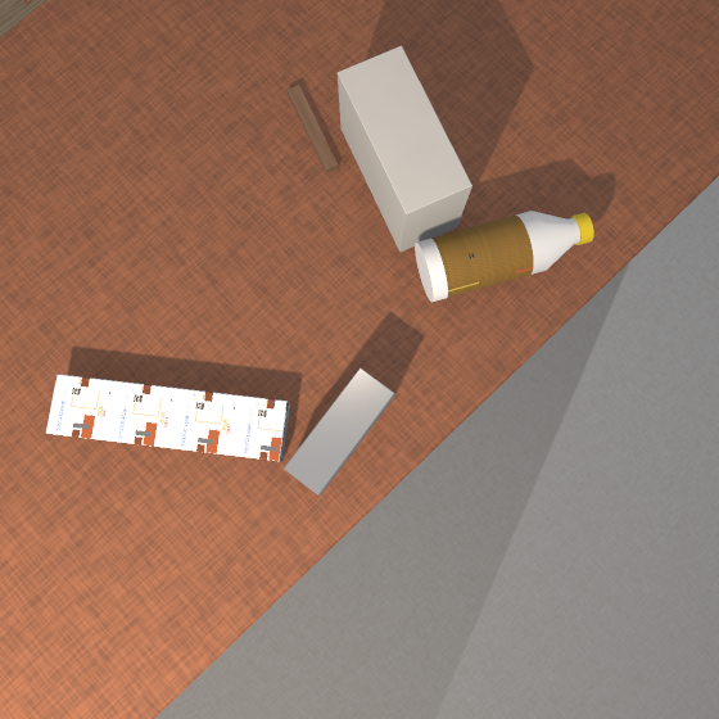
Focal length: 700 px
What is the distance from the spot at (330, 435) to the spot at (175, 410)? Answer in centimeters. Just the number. 16
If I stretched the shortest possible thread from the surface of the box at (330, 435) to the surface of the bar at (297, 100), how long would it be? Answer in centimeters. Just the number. 22
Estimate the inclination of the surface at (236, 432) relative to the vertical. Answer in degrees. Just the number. 90
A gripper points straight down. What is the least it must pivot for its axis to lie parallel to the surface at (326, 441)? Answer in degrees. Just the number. 90
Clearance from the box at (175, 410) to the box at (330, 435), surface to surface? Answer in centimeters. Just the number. 1
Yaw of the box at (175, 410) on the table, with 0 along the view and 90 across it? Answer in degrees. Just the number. 81
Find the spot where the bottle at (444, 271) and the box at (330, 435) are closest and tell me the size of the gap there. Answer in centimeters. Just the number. 10
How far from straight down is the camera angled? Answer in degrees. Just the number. 9
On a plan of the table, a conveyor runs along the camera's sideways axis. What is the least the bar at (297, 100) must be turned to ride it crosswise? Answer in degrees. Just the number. 22
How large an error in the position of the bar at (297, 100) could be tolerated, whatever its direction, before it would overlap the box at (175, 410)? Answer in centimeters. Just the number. 25
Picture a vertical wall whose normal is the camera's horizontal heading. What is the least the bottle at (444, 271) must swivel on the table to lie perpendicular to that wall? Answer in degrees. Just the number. 77
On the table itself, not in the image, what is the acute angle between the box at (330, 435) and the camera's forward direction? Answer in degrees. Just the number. 39
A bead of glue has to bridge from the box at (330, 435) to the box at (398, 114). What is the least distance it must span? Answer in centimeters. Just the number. 14
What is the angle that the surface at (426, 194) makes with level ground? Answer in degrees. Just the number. 0
